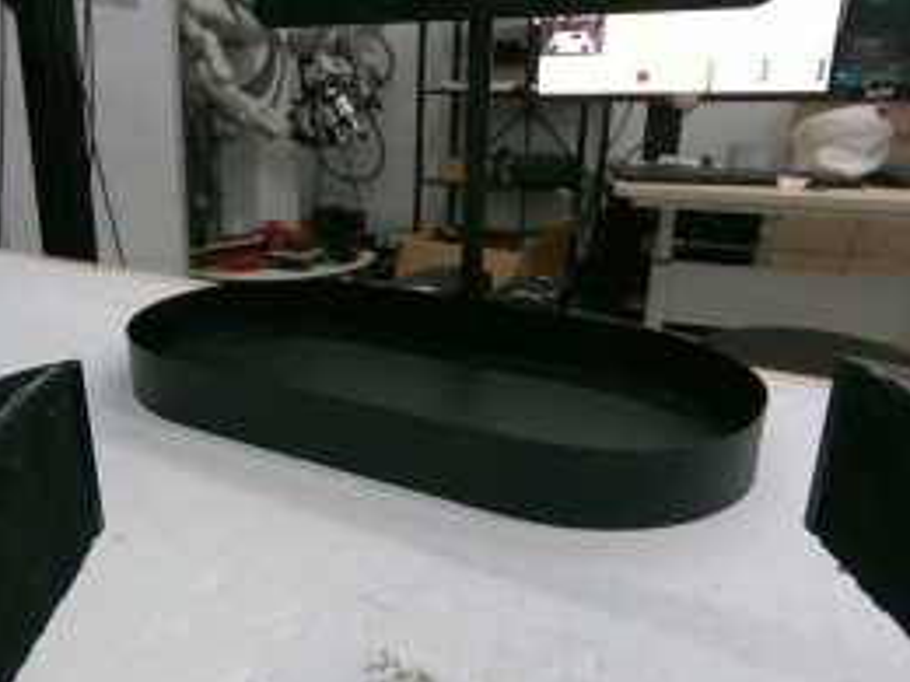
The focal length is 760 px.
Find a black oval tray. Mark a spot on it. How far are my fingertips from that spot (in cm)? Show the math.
Where the fingertips would meet: pixel (430, 403), depth ≈ 11.2 cm
Black oval tray: pixel (558, 421), depth ≈ 33.8 cm
Ahead = object depth − fingertip depth = 33.8 − 11.2 = 22.6 cm
Right of the fingertips ≈ 7.4 cm
Down from the fingertips ≈ 2.1 cm
Distance = √(ahead² + right² + down²) = √(22.6² + 7.4² + 2.1²) = 23.9 cm
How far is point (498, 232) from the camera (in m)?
3.082
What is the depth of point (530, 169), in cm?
307.6
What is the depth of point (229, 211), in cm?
331.9
